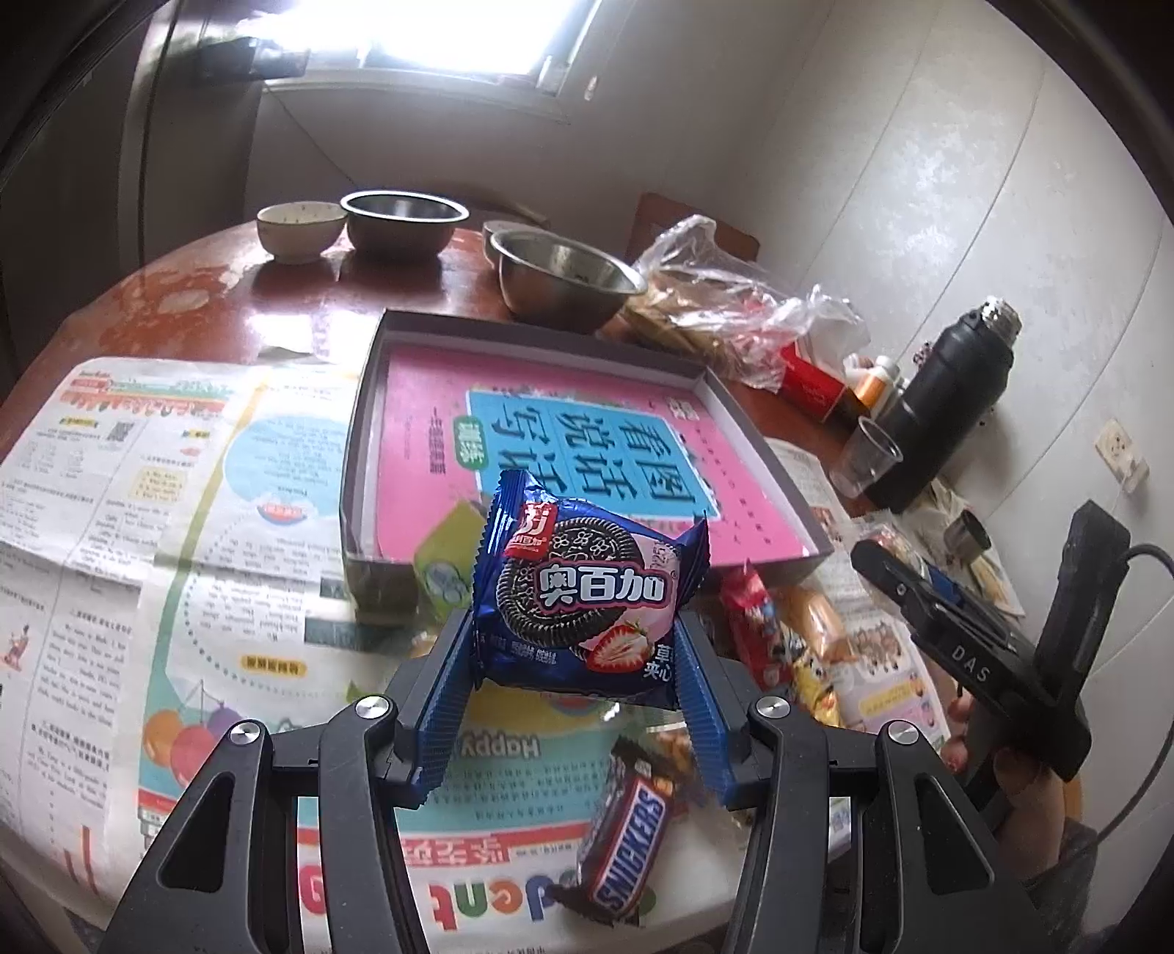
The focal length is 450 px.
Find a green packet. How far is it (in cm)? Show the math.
Pixel: (443, 558)
Endpoints: (433, 616), (456, 505)
Span in pixels = sqrt((456 - 433)**2 + (616 - 505)**2) = 113 px
Real span ~ 4.4 cm
Distance from the camera = focal length * real span / span in pixels = 450 * 4.4 / 113 = 17.5 cm
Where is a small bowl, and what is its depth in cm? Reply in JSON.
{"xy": [301, 227], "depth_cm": 34.3}
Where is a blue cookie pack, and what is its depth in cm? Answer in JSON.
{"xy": [584, 594], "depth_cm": 10.7}
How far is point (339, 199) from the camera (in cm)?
95.0
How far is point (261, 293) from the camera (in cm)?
33.1
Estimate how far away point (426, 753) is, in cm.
6.8
